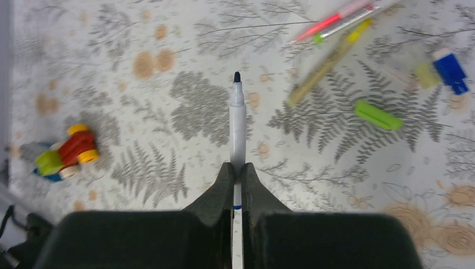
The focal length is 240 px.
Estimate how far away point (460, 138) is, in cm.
20.1
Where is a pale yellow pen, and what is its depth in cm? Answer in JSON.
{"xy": [327, 63], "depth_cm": 23.5}
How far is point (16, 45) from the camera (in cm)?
49.0
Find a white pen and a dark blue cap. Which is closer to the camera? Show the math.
White pen: at (237, 123), depth ≈ 12.9 cm
Dark blue cap: at (451, 67), depth ≈ 19.1 cm
Compare the depths: 12.9 < 19.1
Closer: white pen
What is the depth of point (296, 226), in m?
0.033
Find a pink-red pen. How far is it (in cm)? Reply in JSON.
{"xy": [331, 21], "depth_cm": 23.0}
